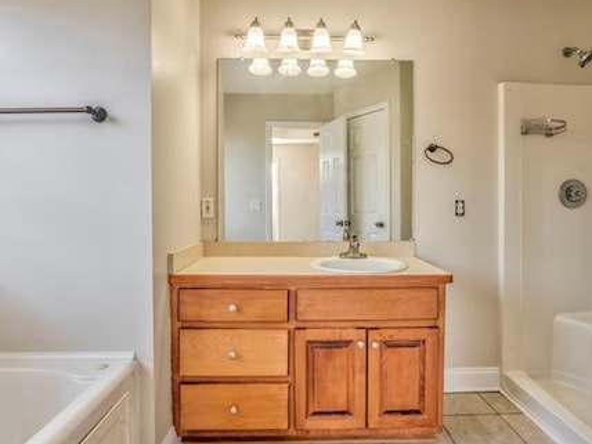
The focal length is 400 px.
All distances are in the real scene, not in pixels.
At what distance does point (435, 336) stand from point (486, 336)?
823mm

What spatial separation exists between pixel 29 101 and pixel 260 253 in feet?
4.30

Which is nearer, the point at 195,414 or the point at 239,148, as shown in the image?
the point at 195,414

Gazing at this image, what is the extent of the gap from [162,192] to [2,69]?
29.8 inches

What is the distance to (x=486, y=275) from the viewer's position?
7.79 feet

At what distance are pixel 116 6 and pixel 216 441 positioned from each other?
6.27 feet

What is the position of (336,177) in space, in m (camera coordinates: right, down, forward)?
(0.24, -0.26, 2.34)

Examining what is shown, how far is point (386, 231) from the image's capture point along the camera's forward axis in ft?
7.72

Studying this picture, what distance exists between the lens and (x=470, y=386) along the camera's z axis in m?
2.40

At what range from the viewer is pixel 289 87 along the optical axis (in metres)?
2.34

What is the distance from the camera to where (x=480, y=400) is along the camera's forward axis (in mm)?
2291

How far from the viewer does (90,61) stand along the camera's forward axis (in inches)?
61.6

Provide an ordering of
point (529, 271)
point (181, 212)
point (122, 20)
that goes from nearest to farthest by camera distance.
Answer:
1. point (122, 20)
2. point (181, 212)
3. point (529, 271)

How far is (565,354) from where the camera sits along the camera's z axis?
89.9 inches

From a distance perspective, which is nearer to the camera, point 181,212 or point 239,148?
point 181,212

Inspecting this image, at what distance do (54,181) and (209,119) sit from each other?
38.2 inches

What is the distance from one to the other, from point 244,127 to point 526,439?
217 cm

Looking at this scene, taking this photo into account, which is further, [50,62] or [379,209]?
[379,209]

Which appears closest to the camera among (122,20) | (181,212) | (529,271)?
(122,20)

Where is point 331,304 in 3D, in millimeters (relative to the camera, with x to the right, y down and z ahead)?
(158, 365, 1783)

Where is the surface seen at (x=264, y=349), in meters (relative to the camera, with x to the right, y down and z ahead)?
(-0.13, 0.56, 1.79)

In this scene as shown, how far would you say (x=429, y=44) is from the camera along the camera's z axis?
232cm

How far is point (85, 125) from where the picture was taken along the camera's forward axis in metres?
1.57
